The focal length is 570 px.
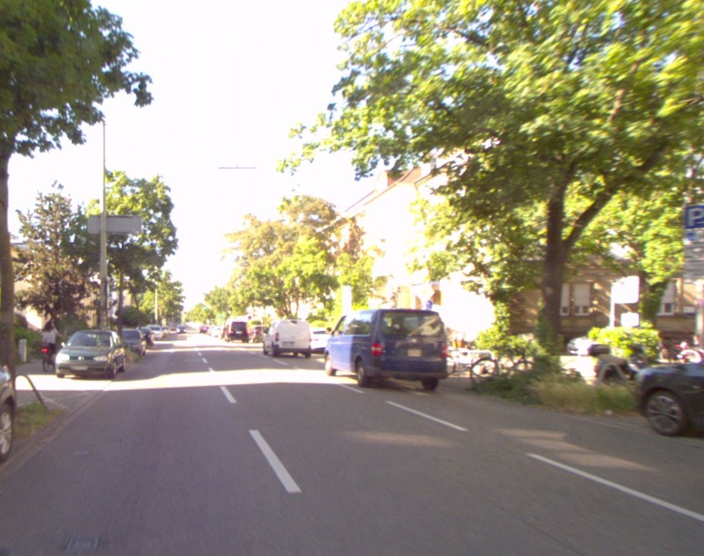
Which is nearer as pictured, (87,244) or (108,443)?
(108,443)

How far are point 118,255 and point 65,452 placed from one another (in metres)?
19.2

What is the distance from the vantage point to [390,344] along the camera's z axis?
13.1 metres

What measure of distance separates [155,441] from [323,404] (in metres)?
4.14

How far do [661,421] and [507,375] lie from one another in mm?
4304

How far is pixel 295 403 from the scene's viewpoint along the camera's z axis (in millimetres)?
10955

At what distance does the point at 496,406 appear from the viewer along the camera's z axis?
12.4 m

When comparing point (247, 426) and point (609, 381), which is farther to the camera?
point (609, 381)

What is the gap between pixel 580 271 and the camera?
3179 centimetres

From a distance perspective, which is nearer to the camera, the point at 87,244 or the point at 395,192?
the point at 87,244

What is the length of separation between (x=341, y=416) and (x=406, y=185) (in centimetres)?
4194

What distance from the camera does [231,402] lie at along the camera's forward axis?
434 inches

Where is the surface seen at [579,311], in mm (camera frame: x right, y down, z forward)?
(11569, 1999, 36106)

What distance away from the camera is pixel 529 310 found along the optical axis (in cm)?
3505

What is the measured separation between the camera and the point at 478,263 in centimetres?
3174

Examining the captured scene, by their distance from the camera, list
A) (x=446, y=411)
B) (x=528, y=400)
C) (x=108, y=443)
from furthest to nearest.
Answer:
(x=528, y=400) → (x=446, y=411) → (x=108, y=443)

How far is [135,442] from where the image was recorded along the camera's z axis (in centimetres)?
738

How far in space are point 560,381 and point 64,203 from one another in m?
31.9

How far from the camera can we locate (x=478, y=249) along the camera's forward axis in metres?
34.1

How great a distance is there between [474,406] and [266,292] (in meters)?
39.9

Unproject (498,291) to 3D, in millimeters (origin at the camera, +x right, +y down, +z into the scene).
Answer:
(6679, 791, 31929)

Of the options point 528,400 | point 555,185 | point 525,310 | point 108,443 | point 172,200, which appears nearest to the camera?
point 108,443

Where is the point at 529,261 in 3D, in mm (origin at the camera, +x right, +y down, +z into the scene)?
(7575, -620, 30114)
